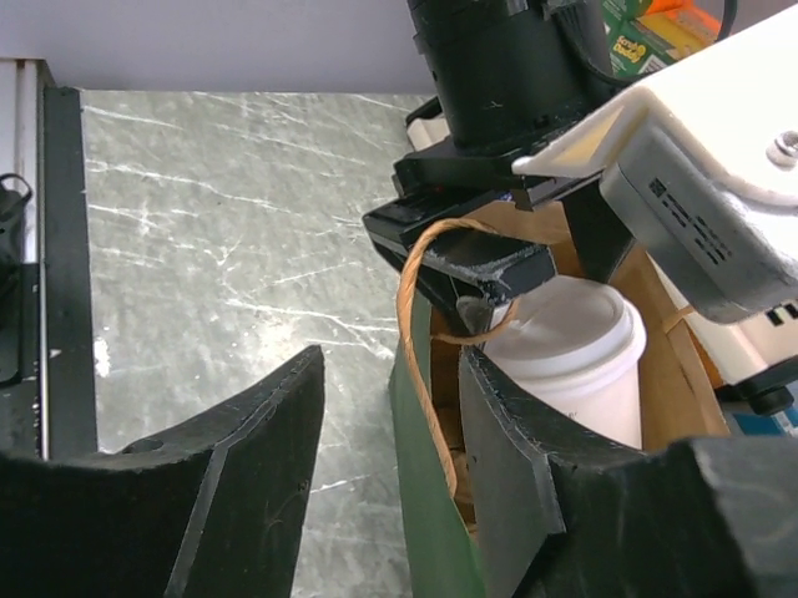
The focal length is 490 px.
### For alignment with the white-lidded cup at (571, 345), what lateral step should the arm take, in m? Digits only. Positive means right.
0.078

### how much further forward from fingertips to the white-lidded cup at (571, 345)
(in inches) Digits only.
1.7

